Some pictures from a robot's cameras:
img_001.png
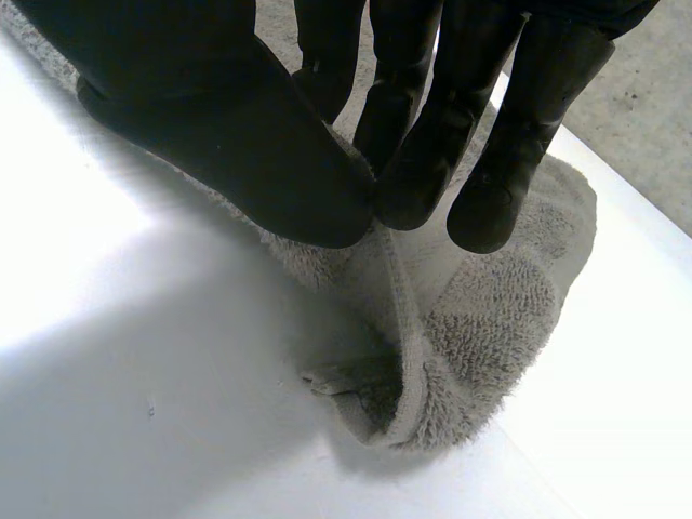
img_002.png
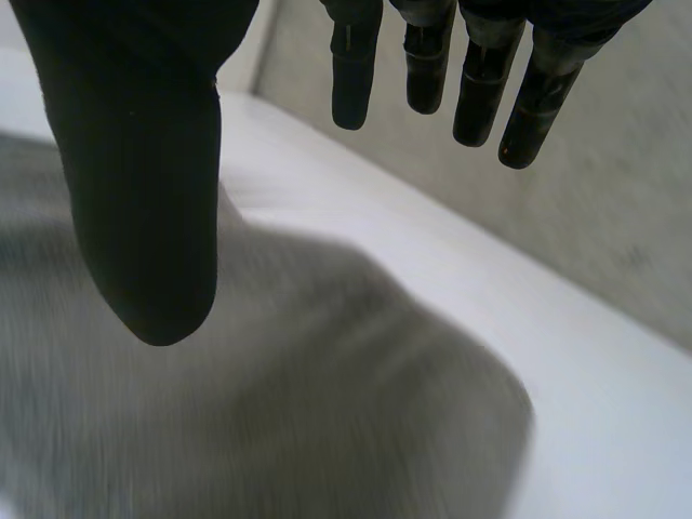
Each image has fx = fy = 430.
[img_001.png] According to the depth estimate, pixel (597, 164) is 55.3 cm from the camera.
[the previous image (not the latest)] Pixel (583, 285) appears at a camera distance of 35.0 cm.
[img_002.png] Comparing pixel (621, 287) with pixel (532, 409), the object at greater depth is pixel (621, 287).
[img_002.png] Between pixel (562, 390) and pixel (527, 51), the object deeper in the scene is pixel (527, 51).
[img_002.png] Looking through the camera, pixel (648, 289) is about 55.3 cm away.
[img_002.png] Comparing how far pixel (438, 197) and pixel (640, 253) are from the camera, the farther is pixel (438, 197).
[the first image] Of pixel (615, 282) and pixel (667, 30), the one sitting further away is pixel (667, 30).
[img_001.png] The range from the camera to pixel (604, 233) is 42.6 cm.
